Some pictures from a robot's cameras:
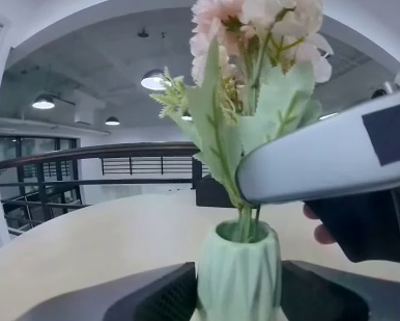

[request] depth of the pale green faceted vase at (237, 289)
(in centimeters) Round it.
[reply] Approximately 6 centimeters.
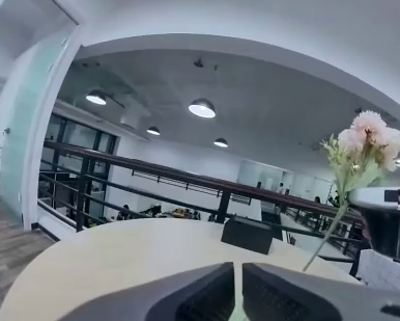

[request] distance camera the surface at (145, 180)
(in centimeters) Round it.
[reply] Approximately 645 centimeters.
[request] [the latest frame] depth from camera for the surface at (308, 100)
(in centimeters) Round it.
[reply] Approximately 305 centimeters.
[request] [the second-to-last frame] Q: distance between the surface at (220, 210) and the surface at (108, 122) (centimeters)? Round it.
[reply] Approximately 603 centimeters.
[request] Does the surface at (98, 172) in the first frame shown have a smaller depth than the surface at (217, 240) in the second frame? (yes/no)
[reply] No.
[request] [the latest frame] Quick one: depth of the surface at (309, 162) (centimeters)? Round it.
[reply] Approximately 483 centimeters.
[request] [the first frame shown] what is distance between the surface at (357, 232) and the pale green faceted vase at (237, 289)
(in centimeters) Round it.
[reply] Approximately 8 centimeters.
